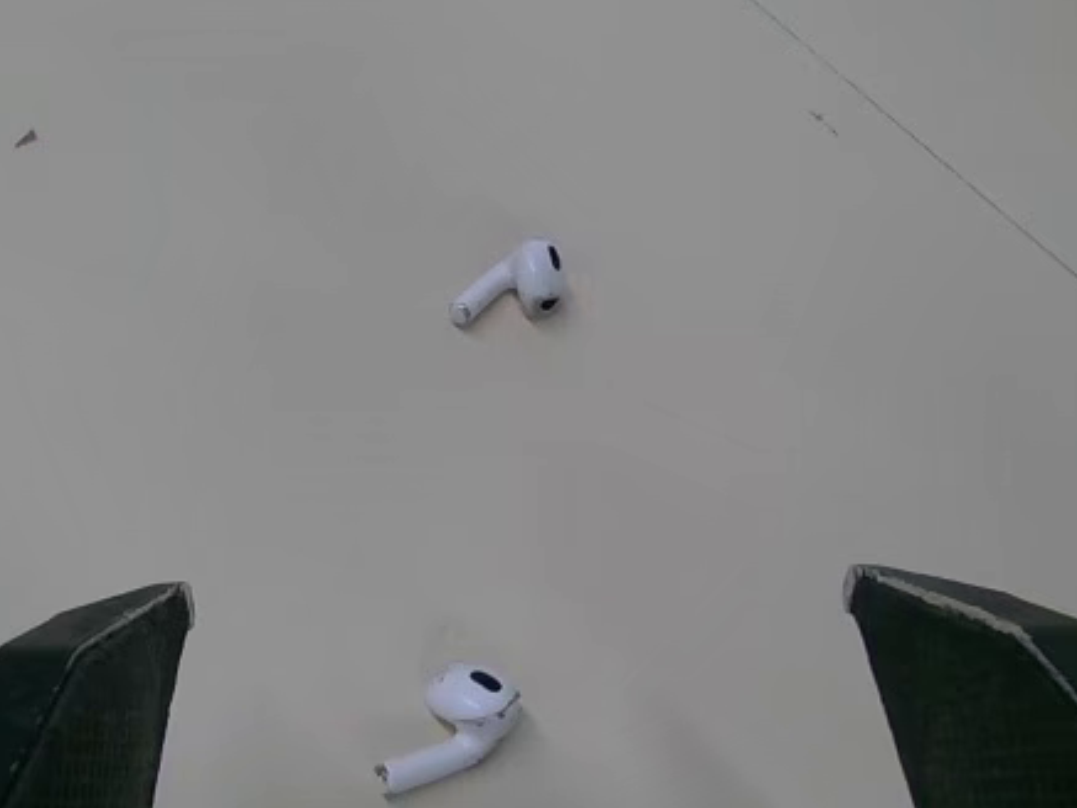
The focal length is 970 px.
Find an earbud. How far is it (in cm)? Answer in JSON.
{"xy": [469, 698], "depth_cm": 17.9}
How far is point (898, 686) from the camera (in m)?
0.09
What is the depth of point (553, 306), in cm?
23.4
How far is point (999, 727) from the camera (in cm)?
7.6
